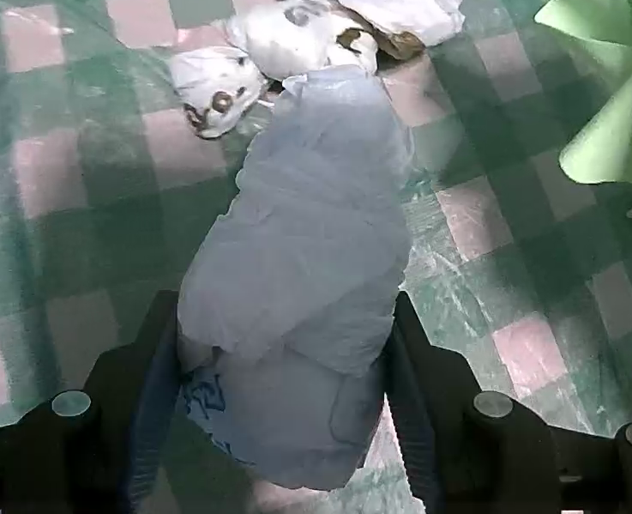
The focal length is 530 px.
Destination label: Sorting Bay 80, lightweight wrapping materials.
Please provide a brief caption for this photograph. Crumpled plastic between two gripper jaws
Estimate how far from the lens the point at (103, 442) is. 73 millimetres from the camera.
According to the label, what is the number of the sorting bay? Sorting Bay 80
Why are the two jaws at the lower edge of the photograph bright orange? The two jaws are not bright orange; they are black.
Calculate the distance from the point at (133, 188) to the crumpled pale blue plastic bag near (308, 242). Around 130 millimetres.
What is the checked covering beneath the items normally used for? Covering and protecting a table
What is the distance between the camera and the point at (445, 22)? Looks like 198 millimetres.
